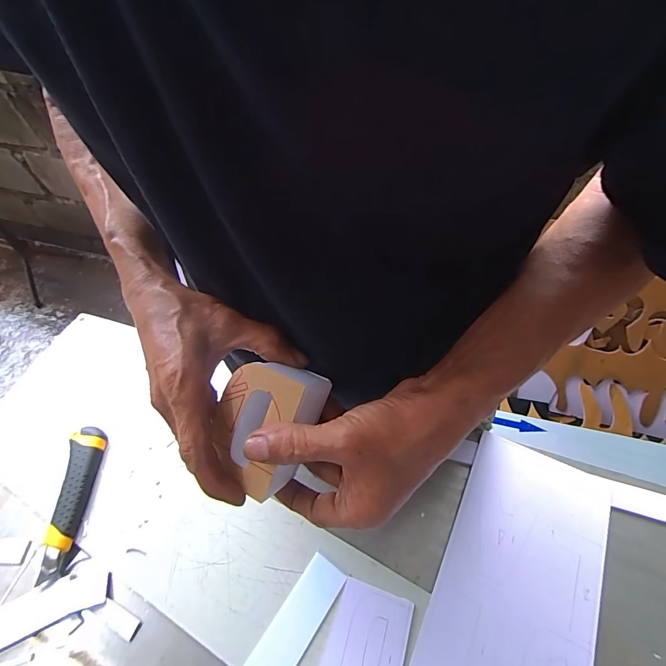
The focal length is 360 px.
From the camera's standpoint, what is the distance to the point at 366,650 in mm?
335

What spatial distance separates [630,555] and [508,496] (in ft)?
0.39

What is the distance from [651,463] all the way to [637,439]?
0.236 ft

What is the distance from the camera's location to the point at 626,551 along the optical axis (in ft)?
1.19

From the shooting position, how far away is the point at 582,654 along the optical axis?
0.33m

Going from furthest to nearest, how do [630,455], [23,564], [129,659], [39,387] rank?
1. [630,455]
2. [39,387]
3. [23,564]
4. [129,659]

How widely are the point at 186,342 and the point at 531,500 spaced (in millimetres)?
388

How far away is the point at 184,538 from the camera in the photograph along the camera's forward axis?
1.307 ft

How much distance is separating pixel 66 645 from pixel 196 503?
162 millimetres

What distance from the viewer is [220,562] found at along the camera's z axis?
38.4 cm

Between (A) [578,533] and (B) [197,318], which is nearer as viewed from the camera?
(B) [197,318]

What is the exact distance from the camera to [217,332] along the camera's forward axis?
250 mm

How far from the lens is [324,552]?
1.247ft

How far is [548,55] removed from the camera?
233 millimetres

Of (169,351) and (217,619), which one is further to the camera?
(217,619)

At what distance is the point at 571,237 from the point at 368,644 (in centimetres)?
39.0

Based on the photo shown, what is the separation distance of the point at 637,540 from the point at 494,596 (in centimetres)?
15.9

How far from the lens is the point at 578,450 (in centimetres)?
111.5

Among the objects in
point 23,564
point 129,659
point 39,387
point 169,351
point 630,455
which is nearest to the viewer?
point 169,351

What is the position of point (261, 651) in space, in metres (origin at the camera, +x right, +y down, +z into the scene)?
(-0.067, 0.296, 0.338)

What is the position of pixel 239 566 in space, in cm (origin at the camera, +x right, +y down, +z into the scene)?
(-9.8, 24.4, 37.9)

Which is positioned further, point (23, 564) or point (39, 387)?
point (39, 387)

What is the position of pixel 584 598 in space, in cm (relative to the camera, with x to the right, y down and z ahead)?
(24.0, 25.3, 34.6)
